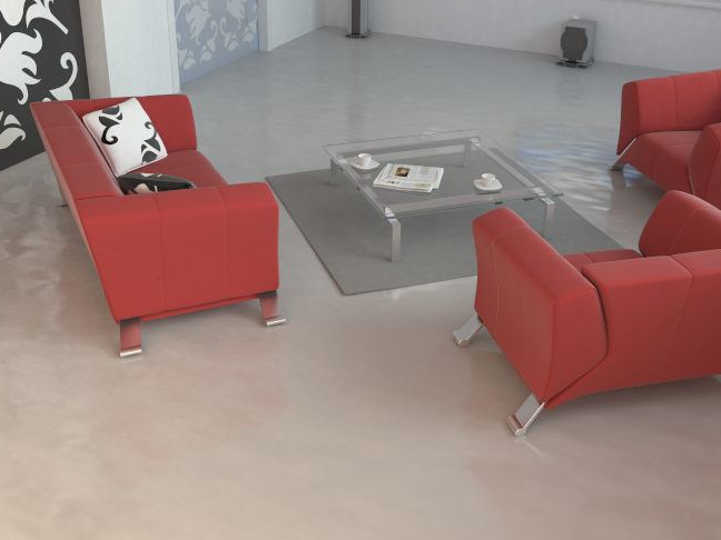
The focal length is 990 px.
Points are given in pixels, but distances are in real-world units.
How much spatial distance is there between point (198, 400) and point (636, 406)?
190 centimetres

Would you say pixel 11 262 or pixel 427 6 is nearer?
pixel 11 262

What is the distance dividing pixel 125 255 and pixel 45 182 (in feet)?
7.44

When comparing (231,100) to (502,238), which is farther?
(231,100)

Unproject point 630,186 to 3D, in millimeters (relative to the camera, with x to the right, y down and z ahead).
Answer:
(1783, -556, 6499)

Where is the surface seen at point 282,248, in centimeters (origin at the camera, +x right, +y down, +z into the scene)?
(-45, -13, 564)

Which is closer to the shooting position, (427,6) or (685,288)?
(685,288)

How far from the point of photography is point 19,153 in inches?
266

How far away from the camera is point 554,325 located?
3807 mm

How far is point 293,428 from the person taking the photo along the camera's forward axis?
4149 millimetres

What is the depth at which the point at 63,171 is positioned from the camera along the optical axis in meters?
4.70

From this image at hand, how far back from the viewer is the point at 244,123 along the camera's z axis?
7.52 metres

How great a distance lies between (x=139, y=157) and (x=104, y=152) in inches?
7.9

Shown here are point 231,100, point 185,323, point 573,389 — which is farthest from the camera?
point 231,100

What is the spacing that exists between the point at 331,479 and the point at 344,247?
2005 mm

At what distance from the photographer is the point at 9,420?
4183mm

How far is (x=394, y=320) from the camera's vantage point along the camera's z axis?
4.94 metres

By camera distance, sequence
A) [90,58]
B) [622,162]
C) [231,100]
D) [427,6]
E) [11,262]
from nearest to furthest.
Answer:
[11,262] < [622,162] < [90,58] < [231,100] < [427,6]

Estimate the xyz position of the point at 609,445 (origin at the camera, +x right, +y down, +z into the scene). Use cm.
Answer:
(102, 72, 407)

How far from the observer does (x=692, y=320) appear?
3.98m

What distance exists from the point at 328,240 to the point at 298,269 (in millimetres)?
378

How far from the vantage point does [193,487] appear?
382 cm

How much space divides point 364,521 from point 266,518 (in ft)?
1.18
